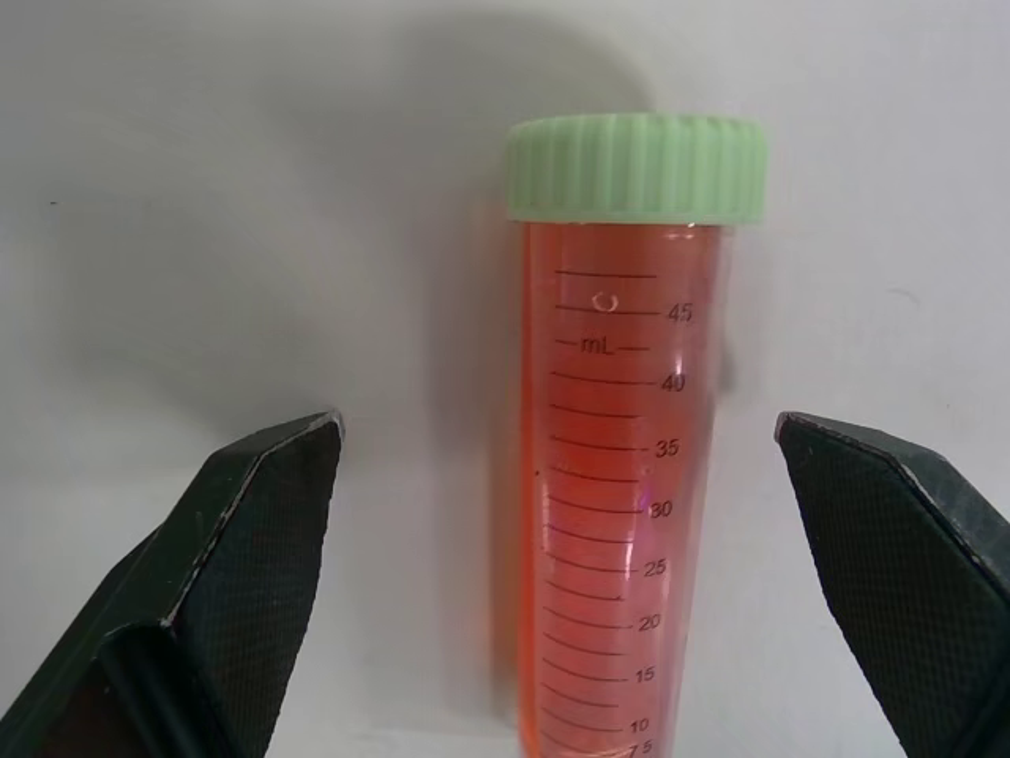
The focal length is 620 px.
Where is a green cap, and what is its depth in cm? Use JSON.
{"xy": [619, 166], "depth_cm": 7.3}
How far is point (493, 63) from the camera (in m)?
0.089
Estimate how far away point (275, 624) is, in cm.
7.2
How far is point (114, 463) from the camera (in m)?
0.099
